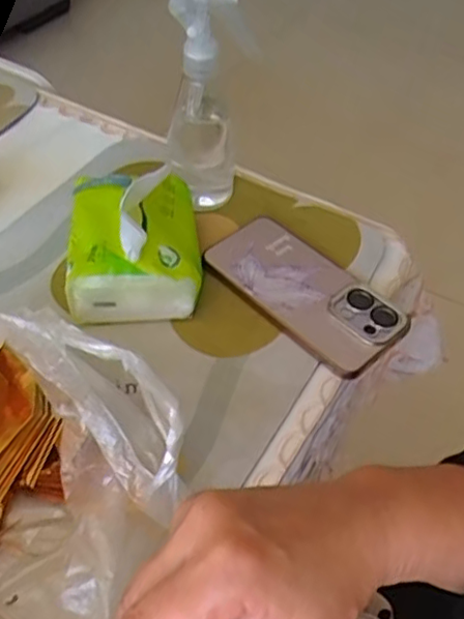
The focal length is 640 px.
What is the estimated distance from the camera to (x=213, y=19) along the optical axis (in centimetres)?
45.8

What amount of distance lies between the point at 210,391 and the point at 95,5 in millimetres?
1608

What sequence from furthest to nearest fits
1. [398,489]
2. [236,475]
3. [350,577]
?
[236,475], [398,489], [350,577]

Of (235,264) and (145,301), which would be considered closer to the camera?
(145,301)

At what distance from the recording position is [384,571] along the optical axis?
10.19 inches

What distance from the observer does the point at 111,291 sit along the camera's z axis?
0.450 metres

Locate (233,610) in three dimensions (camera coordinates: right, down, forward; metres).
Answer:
(0.001, 0.104, 0.225)

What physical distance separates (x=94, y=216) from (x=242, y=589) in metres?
0.324

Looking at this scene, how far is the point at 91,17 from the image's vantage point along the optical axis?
1.767 metres

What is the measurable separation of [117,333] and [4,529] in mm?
155

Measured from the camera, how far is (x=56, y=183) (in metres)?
0.588

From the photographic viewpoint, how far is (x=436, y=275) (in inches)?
43.83

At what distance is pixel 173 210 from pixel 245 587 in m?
0.334

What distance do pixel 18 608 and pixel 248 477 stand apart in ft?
0.488

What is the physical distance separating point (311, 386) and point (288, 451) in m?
0.054

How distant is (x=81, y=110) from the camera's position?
0.650 meters

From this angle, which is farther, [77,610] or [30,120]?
[30,120]

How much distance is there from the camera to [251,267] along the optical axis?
505mm

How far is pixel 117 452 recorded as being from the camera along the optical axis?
1.091 ft

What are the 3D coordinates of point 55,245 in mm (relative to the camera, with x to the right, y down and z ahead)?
(-146, -53, 532)

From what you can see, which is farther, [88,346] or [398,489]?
[88,346]

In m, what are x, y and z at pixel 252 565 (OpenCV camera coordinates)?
(0.007, 0.089, 0.225)

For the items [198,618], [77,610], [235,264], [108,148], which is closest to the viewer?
[198,618]
